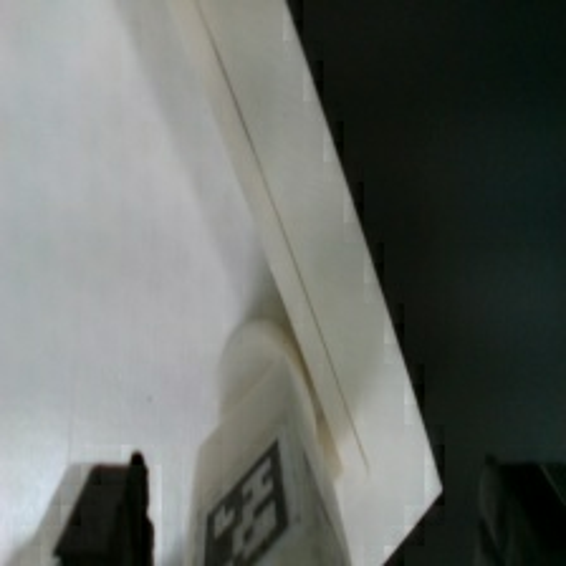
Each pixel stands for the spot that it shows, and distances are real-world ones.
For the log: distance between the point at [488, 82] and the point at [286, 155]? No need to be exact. About 9 centimetres, straight-line.
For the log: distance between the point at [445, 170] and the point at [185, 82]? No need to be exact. About 10 centimetres, straight-line.
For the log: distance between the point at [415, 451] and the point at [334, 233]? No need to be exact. About 5 centimetres, straight-line.
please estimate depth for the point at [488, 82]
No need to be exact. About 15 centimetres from the camera.
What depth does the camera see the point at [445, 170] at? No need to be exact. Roughly 15 centimetres from the viewpoint.
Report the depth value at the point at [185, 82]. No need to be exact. Close to 13 centimetres.
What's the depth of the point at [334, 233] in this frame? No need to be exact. The depth is 12 centimetres.
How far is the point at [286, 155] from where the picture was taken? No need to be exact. Depth: 12 centimetres.
